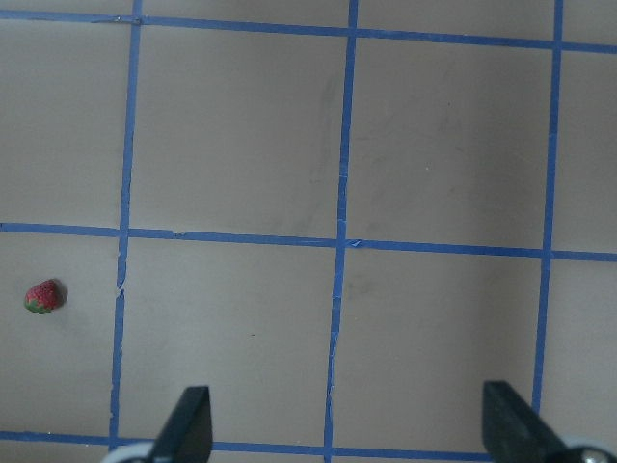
depth to the spot at pixel x=543, y=186:
0.510 meters.
camera-to-spot at pixel x=60, y=400 distance:
0.502 meters.
the spot at pixel x=441, y=267 depth from viewpoint:
0.510 meters.
the spot at pixel x=441, y=267 distance from the spot at pixel x=343, y=16:
0.304 meters.
depth to the spot at pixel x=343, y=16:
0.504 meters.
distance from camera to the spot at pixel x=536, y=364:
0.513 meters.
